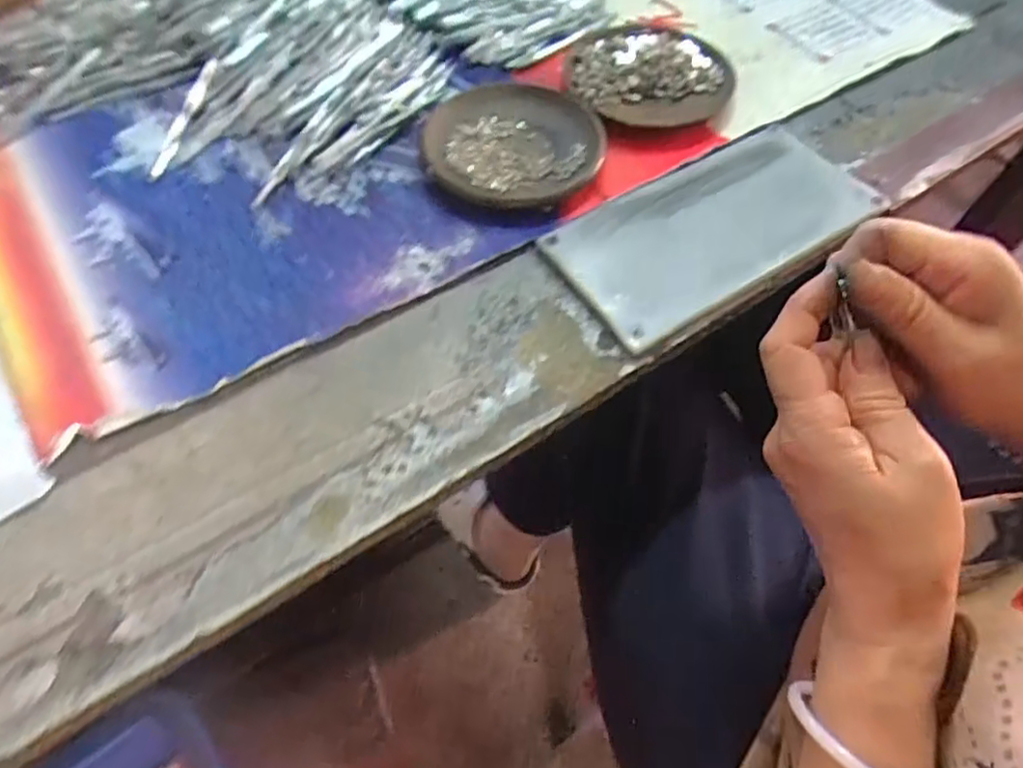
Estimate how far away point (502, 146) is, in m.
0.414
